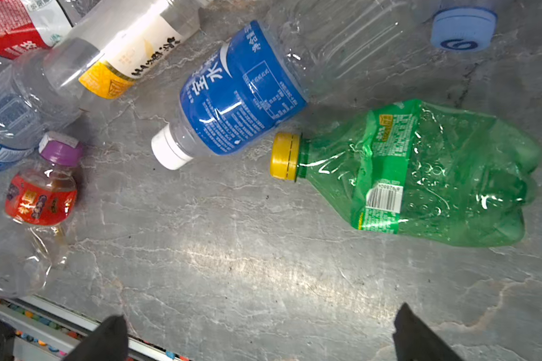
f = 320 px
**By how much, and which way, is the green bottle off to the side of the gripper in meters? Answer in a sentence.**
With respect to the gripper tips, the lateral displacement of the green bottle is 0.101 metres to the right.

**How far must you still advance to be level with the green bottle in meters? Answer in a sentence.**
The axial distance from the jaws to the green bottle is 0.106 metres.

